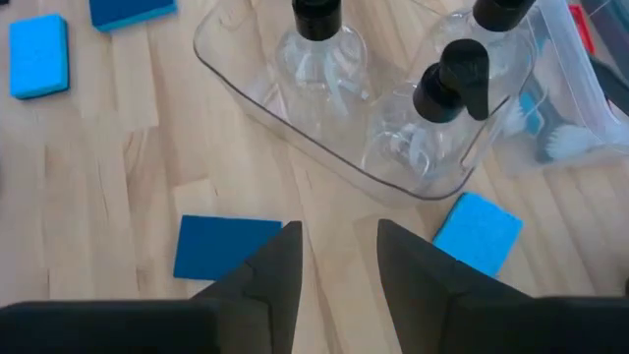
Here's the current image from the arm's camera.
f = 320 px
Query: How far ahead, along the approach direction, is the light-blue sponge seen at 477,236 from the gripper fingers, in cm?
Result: Around 17.6 centimetres forward.
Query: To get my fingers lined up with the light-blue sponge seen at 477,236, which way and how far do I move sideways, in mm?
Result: It's 151 millimetres right.
